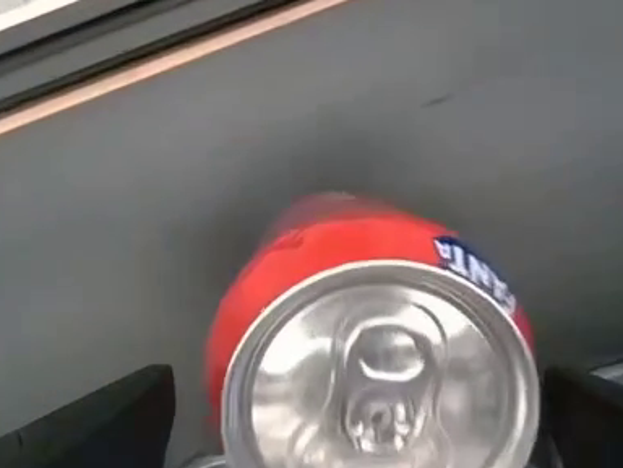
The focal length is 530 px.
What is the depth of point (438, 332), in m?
0.086
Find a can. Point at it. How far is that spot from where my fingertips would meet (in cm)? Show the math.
Where the fingertips would meet: at (369, 389), depth ≈ 11.0 cm
Can: at (372, 368), depth ≈ 8.6 cm
Forward = object depth - fingertip depth = 8.6 - 11.0 = -2.4 cm
Right of the fingertips ≈ -0.2 cm
Down from the fingertips ≈ -0.7 cm
Total distance = √(forward² + right² + down²) = √((-2.4)² + (-0.2)² + (-0.7)²) = 2.5 cm
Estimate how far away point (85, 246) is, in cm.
20.9
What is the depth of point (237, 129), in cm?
20.2
